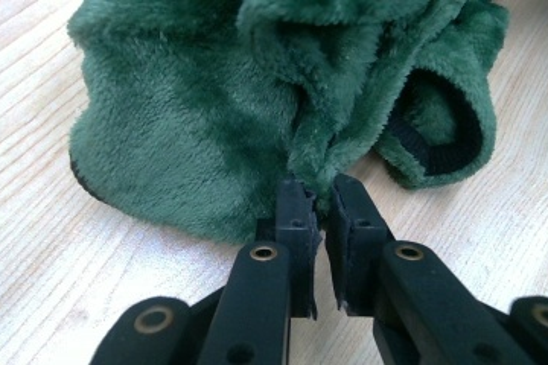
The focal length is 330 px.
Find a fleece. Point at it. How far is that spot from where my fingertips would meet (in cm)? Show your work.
Where the fingertips would meet: pixel (309, 204), depth ≈ 11.4 cm
Fleece: pixel (248, 90), depth ≈ 10.7 cm
Forward = object depth - fingertip depth = 10.7 - 11.4 = -0.7 cm
Right of the fingertips ≈ -2.0 cm
Down from the fingertips ≈ -3.7 cm
Distance = √(forward² + right² + down²) = √((-0.7)² + (-2.0)² + (-3.7)²) = 4.3 cm
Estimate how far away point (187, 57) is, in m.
0.10
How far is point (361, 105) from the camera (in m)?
0.11
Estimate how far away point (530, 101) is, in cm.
15.5
